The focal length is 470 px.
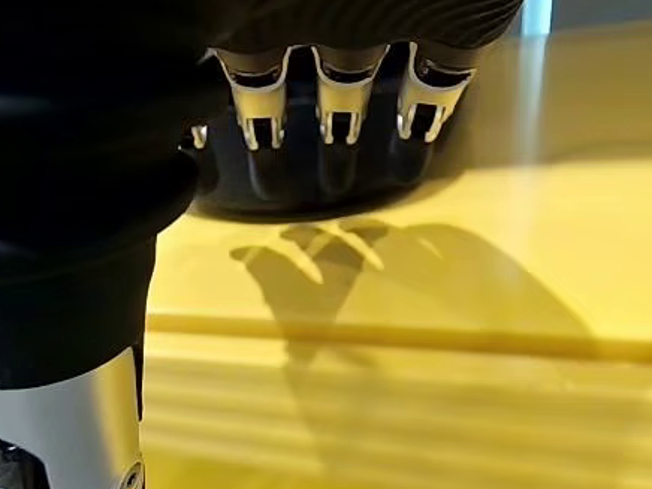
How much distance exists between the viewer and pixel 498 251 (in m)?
0.139

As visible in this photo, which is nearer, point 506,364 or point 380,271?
point 506,364

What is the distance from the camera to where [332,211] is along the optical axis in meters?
0.185

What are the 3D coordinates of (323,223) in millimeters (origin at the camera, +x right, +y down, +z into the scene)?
(-1, -8, 177)

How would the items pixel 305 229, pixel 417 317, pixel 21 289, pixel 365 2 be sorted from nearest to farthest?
pixel 21 289 → pixel 365 2 → pixel 417 317 → pixel 305 229

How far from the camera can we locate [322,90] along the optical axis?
5.94 inches

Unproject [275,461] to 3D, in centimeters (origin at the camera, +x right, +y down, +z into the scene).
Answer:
(-1.2, 5.4, 11.4)

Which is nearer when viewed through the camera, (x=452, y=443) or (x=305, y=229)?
(x=452, y=443)

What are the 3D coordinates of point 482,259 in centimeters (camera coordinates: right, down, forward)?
(4.5, 0.4, 13.7)

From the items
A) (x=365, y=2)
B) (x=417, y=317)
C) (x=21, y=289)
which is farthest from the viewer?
(x=417, y=317)

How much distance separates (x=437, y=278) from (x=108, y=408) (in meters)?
0.091

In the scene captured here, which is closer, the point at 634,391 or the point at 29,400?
the point at 29,400

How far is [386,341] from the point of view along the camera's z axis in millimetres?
111

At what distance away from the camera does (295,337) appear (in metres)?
0.118

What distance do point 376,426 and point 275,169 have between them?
10.7cm

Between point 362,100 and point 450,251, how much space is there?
0.055 m

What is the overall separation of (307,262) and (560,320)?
0.073m

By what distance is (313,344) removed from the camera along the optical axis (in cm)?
11.4

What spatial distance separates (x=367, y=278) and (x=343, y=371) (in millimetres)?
35

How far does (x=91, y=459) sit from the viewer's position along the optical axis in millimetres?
68

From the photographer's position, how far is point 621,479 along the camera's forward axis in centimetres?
9.2

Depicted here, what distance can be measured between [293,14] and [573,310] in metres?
0.085

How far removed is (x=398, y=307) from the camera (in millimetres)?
120
